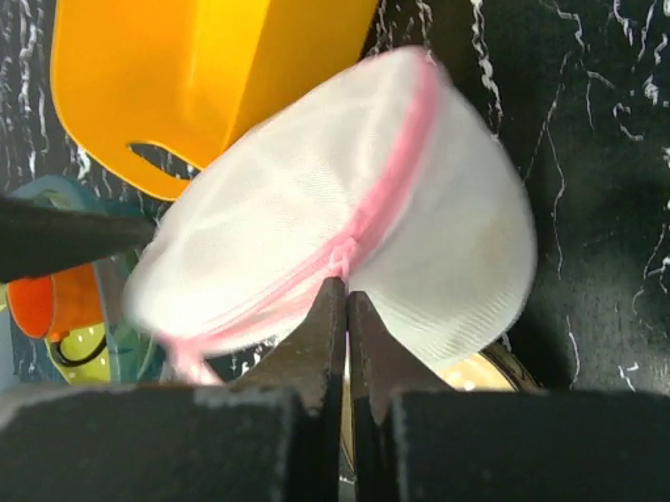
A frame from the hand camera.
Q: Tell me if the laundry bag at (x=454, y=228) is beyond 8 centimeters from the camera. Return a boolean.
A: true
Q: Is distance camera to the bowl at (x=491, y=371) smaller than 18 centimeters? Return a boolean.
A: false
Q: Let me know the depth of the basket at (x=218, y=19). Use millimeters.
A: about 445 millimeters
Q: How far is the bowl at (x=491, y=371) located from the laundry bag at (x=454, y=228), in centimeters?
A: about 12.9 centimeters
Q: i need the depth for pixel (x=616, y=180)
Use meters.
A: about 0.280 meters
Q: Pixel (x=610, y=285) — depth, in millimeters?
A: about 288 millimeters
